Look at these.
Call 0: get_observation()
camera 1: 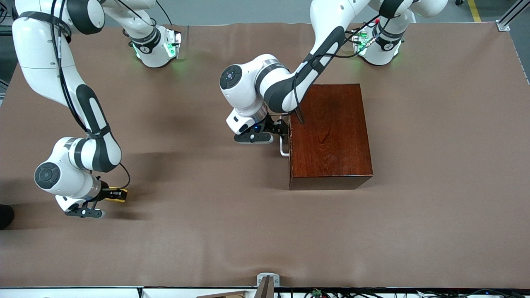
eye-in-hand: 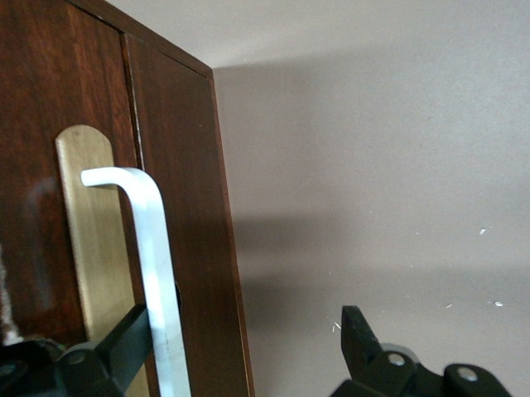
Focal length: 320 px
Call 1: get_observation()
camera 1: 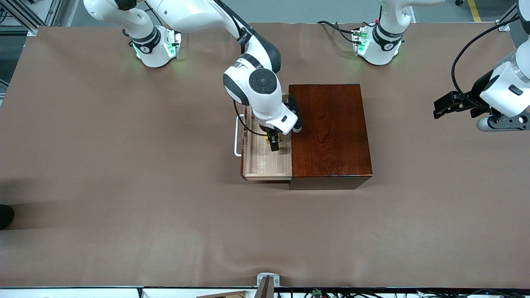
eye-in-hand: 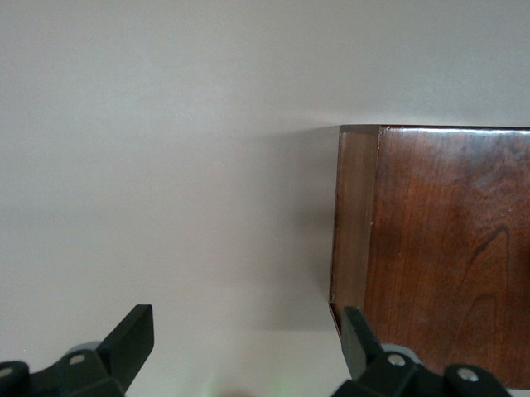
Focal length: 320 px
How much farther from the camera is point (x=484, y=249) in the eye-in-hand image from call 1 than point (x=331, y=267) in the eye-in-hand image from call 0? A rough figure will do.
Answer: 11 centimeters.
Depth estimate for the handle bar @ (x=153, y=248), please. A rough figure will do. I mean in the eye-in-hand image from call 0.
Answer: ~14 centimeters.
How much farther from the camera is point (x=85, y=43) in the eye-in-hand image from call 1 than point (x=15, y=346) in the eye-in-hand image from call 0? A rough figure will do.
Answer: 42 centimeters.
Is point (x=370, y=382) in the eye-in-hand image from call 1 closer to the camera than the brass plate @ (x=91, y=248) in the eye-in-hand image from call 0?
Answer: Yes.
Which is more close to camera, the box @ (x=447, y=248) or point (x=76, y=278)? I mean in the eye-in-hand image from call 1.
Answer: The box @ (x=447, y=248).
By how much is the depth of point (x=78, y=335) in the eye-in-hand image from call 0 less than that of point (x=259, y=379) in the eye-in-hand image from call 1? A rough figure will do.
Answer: 55 centimeters.
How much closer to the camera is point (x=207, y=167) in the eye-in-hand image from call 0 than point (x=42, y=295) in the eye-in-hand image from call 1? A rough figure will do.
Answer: 38 centimeters.
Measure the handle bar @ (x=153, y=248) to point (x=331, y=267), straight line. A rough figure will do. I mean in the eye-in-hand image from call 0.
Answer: ~17 centimeters.
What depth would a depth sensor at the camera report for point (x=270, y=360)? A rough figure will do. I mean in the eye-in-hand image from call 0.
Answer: ~30 centimeters.
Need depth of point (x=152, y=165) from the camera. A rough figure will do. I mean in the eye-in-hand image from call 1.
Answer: ~58 centimeters.
